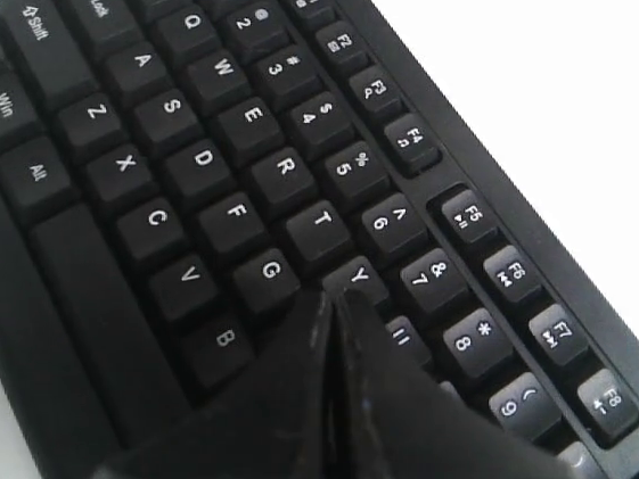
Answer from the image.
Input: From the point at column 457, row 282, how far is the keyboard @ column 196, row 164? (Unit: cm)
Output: approx 7.9cm
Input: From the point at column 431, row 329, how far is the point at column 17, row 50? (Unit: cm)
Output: approx 14.4cm
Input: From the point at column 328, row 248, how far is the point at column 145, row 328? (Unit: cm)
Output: approx 5.1cm
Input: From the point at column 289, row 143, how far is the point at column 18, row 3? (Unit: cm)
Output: approx 9.4cm
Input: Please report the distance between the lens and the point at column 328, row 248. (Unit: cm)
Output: Approximately 15.2cm.
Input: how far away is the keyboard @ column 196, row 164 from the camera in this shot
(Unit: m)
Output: It's about 0.157m away.
